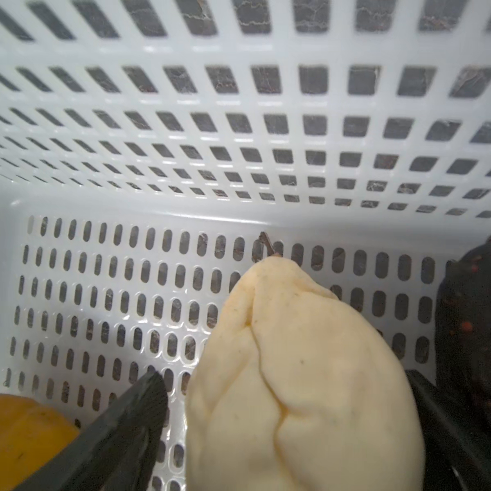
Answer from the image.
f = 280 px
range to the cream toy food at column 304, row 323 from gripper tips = 33 millimeters
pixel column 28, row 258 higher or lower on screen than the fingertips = higher
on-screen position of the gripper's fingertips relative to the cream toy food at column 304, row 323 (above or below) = below
